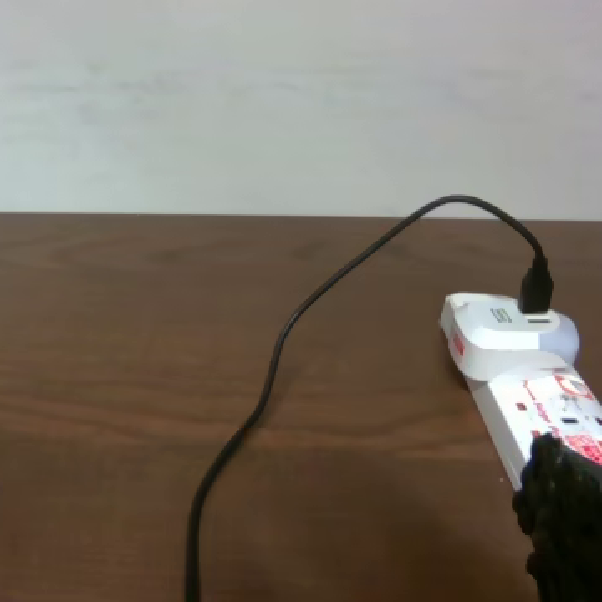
Where should a text box go to avoid covering the black plug, right or left?
Answer: left
Which edge of the photo, right or left, is the white adapter nearer to?
Answer: right
